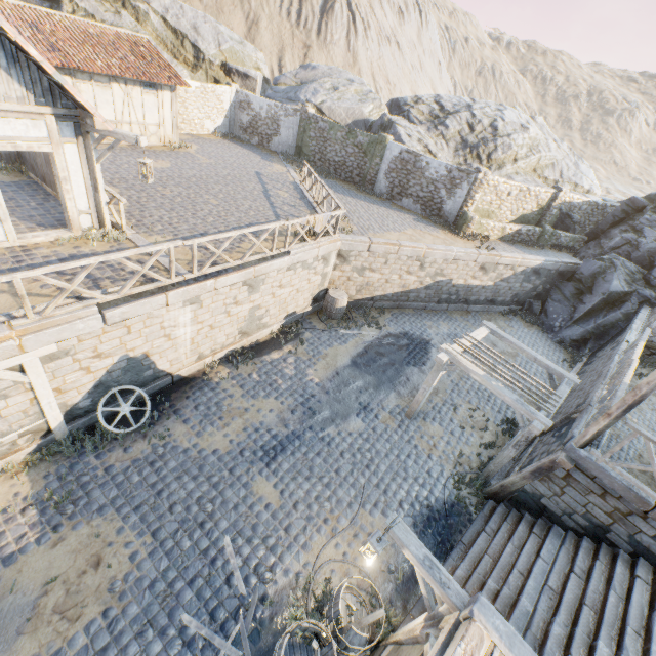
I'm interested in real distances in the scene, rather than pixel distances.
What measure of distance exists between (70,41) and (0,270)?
13408 millimetres

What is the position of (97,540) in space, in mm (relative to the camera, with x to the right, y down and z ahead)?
(-4681, 4326, 6672)

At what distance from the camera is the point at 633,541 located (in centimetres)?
696

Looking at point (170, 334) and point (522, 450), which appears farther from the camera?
point (522, 450)

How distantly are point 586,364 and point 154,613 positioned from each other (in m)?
18.2

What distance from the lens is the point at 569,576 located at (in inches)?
272

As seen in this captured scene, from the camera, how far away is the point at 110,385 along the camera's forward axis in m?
8.40

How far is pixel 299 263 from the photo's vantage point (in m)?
12.2

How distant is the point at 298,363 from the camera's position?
1204cm

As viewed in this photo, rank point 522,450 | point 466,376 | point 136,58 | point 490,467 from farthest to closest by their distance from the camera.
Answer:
point 136,58
point 466,376
point 522,450
point 490,467

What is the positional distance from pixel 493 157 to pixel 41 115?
24894mm

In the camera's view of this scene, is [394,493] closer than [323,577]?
No

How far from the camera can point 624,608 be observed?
6215 millimetres

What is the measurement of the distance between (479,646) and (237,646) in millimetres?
4378

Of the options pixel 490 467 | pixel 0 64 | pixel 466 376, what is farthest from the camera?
pixel 466 376

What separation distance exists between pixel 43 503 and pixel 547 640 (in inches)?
402

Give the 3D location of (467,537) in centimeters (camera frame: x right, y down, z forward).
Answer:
(354, 530, 829)

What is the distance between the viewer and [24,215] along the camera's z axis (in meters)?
9.44

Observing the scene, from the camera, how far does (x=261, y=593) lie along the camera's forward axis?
661cm

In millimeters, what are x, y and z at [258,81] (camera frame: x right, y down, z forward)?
(-5059, -18026, 23984)

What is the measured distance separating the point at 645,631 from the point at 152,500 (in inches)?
389

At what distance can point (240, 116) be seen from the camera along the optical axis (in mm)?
23812

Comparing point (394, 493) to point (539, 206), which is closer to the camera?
point (394, 493)
